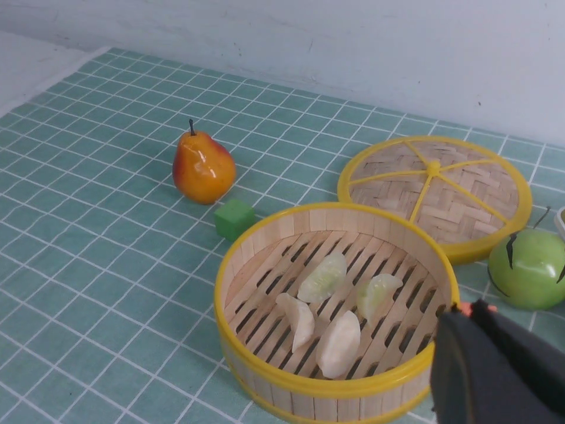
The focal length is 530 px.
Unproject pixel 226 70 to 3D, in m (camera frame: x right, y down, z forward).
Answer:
(-0.101, -0.255, 0.967)

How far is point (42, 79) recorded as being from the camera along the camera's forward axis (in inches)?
39.55

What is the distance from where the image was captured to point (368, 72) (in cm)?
83.1

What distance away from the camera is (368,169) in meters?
0.696

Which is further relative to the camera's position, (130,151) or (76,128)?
(76,128)

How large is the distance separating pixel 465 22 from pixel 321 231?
0.354m

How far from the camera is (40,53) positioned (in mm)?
1100

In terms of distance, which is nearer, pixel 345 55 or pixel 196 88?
pixel 345 55

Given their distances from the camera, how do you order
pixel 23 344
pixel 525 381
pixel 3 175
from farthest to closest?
pixel 3 175, pixel 23 344, pixel 525 381

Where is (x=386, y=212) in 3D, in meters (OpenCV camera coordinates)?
(0.120, 0.000, 0.623)

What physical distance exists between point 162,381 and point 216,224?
20.5cm

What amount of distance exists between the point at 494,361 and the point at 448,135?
733 mm

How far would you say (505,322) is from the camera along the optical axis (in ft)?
0.336

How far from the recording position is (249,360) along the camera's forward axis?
445 mm

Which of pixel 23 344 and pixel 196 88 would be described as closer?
pixel 23 344

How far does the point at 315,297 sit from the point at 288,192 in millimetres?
221

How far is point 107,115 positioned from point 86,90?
0.421 ft

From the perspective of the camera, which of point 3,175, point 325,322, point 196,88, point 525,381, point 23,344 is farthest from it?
point 196,88

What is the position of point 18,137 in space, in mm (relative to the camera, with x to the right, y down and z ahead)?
(-449, -127, 896)

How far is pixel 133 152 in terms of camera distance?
82.7cm

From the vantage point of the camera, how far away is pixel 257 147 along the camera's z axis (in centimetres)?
80.7

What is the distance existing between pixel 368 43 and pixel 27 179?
0.549 m

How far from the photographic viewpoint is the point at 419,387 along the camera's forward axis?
44.8cm
